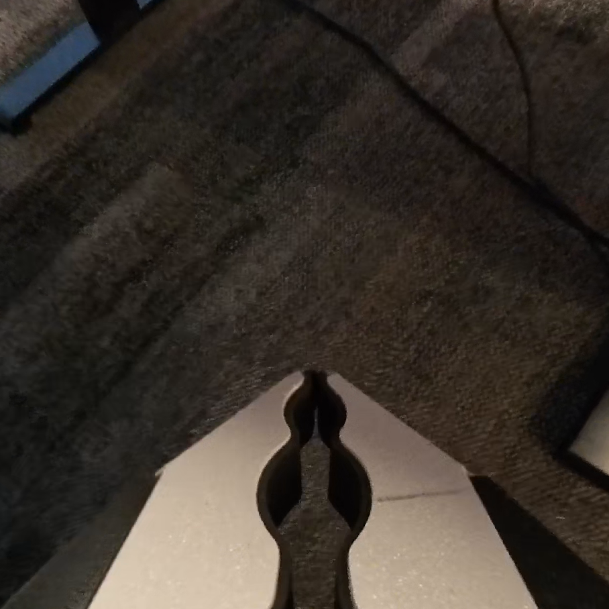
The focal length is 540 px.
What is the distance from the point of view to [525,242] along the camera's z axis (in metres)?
0.712

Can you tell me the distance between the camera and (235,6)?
3.644 feet

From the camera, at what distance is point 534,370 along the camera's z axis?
1.996 ft

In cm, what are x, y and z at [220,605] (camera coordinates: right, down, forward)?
(-1.1, 4.1, 6.6)

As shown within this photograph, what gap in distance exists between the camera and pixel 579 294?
656mm

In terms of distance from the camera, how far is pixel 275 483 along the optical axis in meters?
0.094

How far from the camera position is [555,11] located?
95.5 cm

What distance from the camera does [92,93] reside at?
3.408 feet

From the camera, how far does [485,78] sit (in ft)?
2.941

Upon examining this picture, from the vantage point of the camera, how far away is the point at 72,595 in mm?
68
